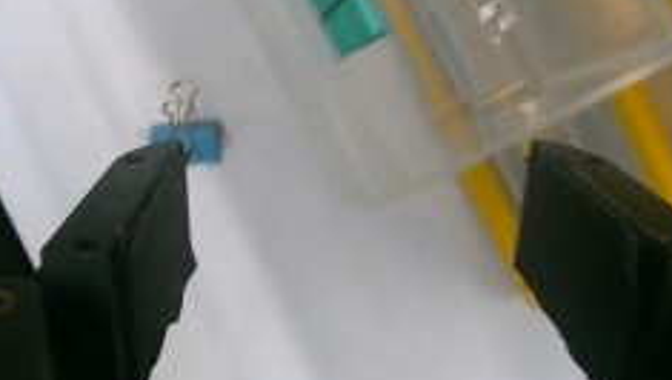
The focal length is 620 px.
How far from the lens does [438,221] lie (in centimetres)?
42.7

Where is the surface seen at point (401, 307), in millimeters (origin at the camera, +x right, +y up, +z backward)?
(44, -79, -427)

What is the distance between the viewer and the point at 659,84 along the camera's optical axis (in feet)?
0.69

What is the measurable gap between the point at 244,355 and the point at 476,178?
193 millimetres

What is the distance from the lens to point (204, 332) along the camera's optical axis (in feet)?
1.36

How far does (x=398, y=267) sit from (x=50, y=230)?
23.3cm

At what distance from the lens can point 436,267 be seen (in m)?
0.43

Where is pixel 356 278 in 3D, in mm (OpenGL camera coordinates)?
(13, -60, -423)

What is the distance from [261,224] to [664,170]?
0.848 ft

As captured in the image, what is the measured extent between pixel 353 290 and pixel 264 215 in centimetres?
7.8

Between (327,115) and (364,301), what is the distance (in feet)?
0.42

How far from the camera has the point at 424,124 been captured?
1.390 feet

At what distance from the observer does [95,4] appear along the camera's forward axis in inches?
15.71

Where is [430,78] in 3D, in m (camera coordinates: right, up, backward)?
(0.059, 0.071, -0.396)

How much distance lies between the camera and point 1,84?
394 mm

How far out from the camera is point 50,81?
1.304 ft

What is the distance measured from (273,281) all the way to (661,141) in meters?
0.27

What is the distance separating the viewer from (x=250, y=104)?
0.41 meters
